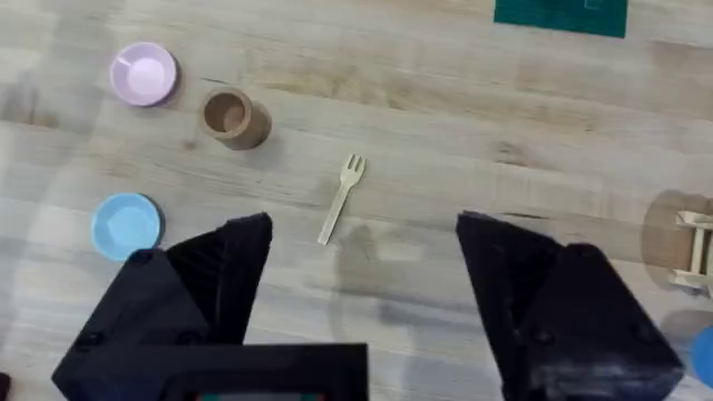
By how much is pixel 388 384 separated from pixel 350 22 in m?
0.43

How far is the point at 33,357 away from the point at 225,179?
297mm

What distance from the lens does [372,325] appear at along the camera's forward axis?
1.527ft

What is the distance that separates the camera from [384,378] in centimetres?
45.9

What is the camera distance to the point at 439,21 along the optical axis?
50.3 cm

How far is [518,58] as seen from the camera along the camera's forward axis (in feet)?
1.63

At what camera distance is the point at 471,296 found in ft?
1.53

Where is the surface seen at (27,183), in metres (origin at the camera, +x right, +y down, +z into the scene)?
(-0.400, -0.013, 0.487)

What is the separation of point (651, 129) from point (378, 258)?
1.184ft

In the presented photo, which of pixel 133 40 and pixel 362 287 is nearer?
pixel 362 287

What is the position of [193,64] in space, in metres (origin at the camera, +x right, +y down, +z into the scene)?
(-0.207, -0.161, 0.501)

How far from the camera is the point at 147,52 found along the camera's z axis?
1.621 feet

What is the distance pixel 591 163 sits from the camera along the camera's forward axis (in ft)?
1.58

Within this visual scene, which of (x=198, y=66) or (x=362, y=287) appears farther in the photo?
(x=198, y=66)

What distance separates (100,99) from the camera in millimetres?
497

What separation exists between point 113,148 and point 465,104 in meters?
0.43
